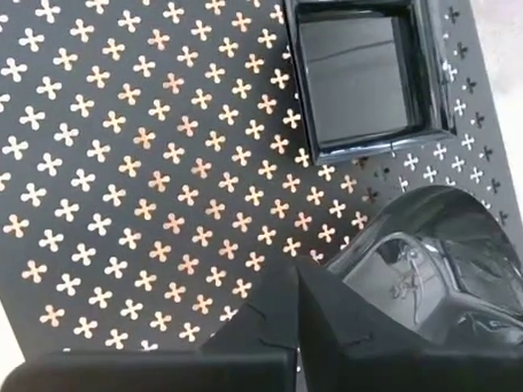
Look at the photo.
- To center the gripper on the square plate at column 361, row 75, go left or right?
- right
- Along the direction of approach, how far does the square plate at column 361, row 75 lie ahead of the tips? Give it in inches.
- around 2.5 inches
